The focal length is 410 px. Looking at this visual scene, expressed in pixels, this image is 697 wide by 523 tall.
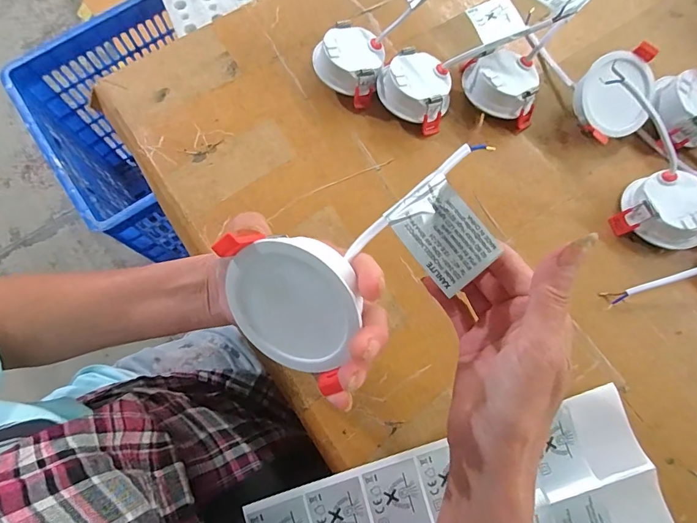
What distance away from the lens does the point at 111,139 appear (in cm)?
120.9

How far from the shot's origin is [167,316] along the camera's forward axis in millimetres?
293

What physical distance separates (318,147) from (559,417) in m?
0.31

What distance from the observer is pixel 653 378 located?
0.33 meters

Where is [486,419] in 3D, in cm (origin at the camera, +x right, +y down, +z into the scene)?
(6.6, 7.5, 19.6)

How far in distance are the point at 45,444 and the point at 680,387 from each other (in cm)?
43.4

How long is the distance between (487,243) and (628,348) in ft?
0.69

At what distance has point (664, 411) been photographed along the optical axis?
0.32m

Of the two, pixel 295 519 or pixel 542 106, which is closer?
pixel 295 519

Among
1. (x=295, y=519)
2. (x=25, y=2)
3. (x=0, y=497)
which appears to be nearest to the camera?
(x=0, y=497)

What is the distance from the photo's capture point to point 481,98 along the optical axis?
0.39 metres

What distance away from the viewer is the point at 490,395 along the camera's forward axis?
0.643 ft

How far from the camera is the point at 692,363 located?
1.091 ft

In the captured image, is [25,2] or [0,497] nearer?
[0,497]

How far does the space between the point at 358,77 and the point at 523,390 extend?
31.1 centimetres

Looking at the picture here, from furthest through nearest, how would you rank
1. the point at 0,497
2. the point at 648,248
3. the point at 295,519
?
the point at 648,248 > the point at 295,519 > the point at 0,497

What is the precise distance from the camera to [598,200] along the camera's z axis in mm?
377

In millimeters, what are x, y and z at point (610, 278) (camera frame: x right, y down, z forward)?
(227, 15, 356)

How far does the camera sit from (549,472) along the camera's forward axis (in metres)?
0.31

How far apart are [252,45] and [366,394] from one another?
14.28 inches

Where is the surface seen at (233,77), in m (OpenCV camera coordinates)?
(-0.116, -0.186, 0.416)

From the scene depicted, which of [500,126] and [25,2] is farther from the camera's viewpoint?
[25,2]

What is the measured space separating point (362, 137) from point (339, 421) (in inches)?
10.14
